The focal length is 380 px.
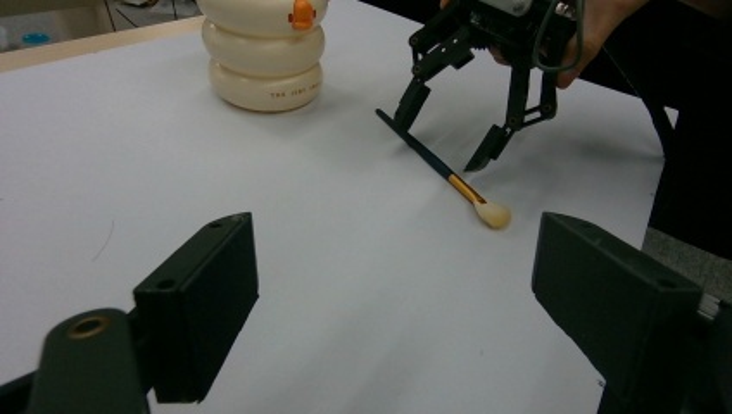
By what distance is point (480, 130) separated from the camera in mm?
357

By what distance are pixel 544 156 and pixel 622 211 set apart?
78 mm

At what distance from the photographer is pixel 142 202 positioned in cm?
23.8

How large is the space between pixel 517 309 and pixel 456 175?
0.370ft

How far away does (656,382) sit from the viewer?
69mm

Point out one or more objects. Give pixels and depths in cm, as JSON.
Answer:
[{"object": "cream ringed ceramic pot", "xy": [263, 52], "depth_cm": 28.9}]

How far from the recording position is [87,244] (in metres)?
0.21

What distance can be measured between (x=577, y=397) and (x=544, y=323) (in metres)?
0.04

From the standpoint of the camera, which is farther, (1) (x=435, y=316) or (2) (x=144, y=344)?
(1) (x=435, y=316)

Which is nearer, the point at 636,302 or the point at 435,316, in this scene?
the point at 636,302

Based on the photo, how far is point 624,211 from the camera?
295 mm

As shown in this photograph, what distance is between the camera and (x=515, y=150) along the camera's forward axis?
0.34m

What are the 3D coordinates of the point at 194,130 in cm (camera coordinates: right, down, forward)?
(-14.0, -6.3, 30.3)

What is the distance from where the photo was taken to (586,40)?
25.2 cm

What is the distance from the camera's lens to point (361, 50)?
0.46 m

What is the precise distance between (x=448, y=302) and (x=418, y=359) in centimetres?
4.0

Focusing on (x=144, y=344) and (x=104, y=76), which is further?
(x=104, y=76)

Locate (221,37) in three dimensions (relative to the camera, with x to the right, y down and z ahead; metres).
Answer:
(-0.113, -0.133, 0.291)
